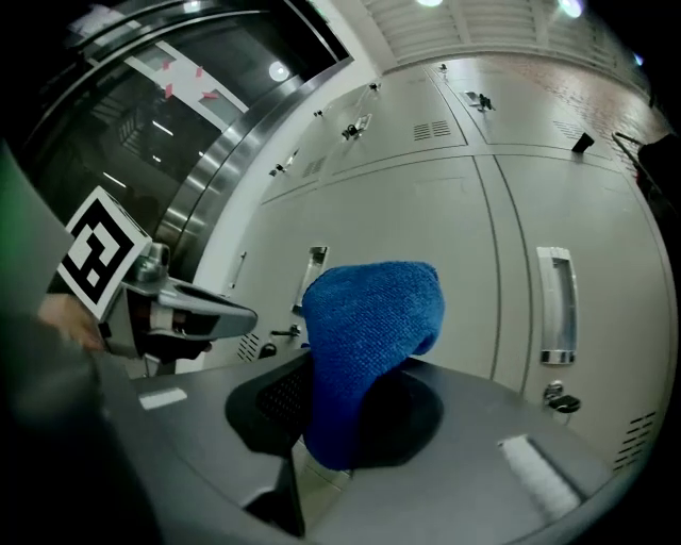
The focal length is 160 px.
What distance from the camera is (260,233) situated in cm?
40.5

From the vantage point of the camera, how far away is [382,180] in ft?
0.760

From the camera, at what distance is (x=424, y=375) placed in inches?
2.42

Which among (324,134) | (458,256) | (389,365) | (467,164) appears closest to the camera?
(389,365)

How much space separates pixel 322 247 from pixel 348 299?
17.2cm

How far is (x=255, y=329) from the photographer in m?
0.270

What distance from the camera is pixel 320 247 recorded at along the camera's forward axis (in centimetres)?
24.9

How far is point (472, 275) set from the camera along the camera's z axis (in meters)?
0.125

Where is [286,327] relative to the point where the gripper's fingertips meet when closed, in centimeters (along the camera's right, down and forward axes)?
(-7.4, 3.2, 12.1)

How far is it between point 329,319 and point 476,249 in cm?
15.4

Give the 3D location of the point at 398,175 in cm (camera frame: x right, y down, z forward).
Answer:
(8.9, -14.6, 21.8)

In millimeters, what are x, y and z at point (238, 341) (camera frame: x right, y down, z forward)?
(-214, 149, 290)

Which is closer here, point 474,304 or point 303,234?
point 474,304

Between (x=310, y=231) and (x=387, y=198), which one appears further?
(x=310, y=231)

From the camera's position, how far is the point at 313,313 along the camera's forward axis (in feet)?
0.311

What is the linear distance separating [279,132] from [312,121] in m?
0.250

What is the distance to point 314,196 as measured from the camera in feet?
1.051

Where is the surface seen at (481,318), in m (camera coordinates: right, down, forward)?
(0.121, 0.042, 0.109)

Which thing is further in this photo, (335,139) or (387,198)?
(335,139)

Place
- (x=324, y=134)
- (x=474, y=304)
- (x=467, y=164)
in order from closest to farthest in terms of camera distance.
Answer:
(x=474, y=304) < (x=467, y=164) < (x=324, y=134)

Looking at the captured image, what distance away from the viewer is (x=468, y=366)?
101 mm

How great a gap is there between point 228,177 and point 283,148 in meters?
0.292

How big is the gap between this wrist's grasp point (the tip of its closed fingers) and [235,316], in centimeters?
10.2

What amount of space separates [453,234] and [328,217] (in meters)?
0.192

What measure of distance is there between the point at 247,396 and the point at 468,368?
0.510 ft

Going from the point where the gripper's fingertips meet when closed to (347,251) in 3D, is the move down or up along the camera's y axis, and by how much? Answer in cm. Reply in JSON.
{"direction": "up", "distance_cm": 7.8}

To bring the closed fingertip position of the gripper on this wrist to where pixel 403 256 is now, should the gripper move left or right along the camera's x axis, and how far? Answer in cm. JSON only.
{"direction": "right", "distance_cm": 7.7}
